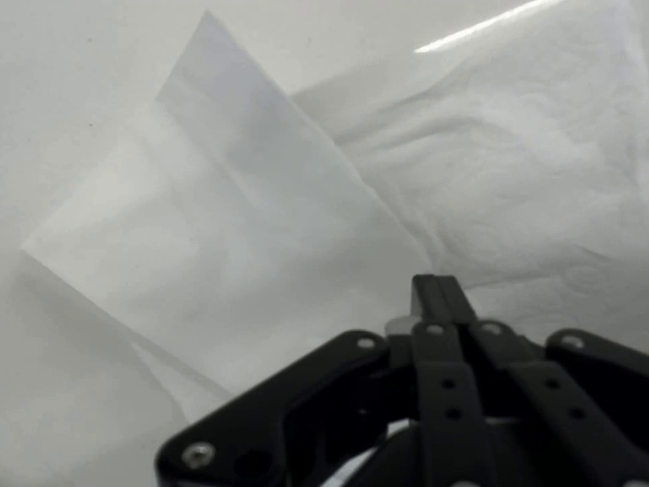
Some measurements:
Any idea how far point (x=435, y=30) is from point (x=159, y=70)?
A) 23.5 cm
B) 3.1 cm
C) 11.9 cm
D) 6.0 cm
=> C) 11.9 cm
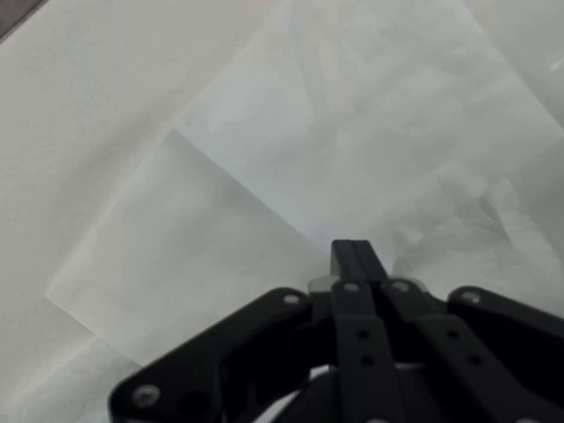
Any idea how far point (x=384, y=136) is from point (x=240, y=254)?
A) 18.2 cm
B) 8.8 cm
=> B) 8.8 cm
